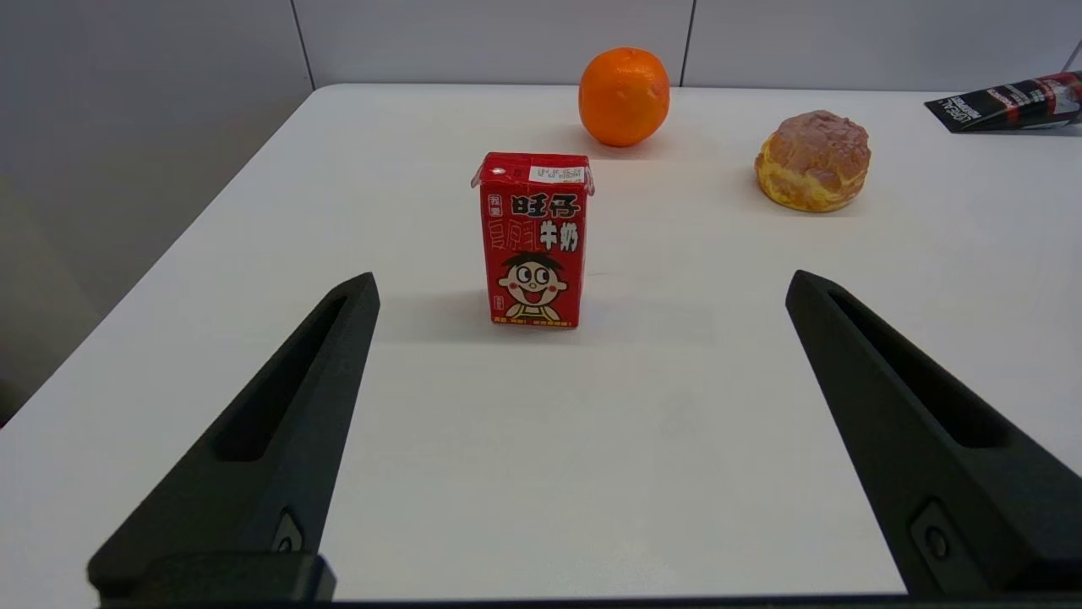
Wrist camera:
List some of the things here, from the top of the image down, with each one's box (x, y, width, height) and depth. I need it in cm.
- orange fruit: [578, 47, 92, 99]; 42.6 cm
- black snack package: [925, 71, 157, 62]; 48.9 cm
- round bread bun: [754, 110, 117, 102]; 37.2 cm
- red milk carton: [472, 152, 122, 175]; 25.0 cm

